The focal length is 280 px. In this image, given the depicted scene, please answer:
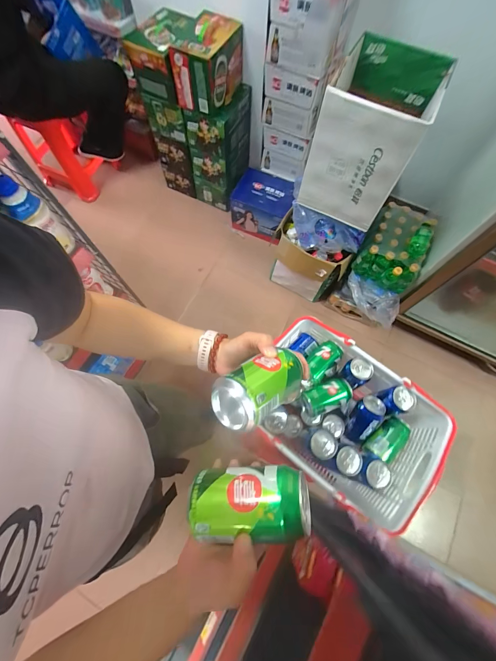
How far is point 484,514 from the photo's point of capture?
137.5 centimetres

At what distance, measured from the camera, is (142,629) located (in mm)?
250

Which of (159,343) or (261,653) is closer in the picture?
(159,343)

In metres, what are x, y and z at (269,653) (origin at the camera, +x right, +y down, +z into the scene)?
(0.037, 0.550, 0.471)

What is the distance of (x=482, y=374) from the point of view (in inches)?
52.30

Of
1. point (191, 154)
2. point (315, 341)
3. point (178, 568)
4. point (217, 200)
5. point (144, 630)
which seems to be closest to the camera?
point (144, 630)

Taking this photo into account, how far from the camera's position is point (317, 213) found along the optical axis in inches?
40.54

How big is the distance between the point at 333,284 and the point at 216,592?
53.93 inches

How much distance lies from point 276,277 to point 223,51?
918mm

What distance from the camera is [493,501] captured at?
136.1cm

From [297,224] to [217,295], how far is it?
29.50 inches

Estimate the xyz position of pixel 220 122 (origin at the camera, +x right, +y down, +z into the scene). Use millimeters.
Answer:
(-122, -911, 1211)

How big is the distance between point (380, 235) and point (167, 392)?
102.2 centimetres

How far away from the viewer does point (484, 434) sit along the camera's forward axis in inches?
54.19

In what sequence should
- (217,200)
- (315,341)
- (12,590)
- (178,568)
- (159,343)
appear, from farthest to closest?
(217,200) → (315,341) → (159,343) → (178,568) → (12,590)

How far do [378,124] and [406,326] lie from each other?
95.0 cm

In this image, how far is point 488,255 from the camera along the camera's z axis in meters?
0.997

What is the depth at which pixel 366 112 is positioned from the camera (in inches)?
27.30

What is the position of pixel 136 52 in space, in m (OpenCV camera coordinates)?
(-0.467, -1.160, 1.153)

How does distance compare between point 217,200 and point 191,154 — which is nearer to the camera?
point 191,154

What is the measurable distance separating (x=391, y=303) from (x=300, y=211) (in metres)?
0.568

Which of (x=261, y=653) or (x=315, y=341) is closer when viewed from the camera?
(x=261, y=653)

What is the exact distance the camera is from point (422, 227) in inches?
42.62
